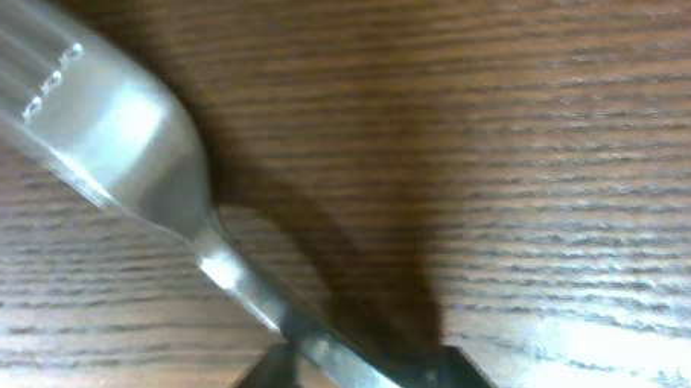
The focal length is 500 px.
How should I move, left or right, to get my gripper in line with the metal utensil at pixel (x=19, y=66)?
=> Confirmed: left.
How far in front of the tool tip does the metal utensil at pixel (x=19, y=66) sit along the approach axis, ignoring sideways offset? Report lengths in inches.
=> 0.6 inches from the fingertips.
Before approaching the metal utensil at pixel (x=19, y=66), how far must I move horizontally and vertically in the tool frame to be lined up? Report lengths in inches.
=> The gripper should go 2.4 inches left and 2.1 inches up.
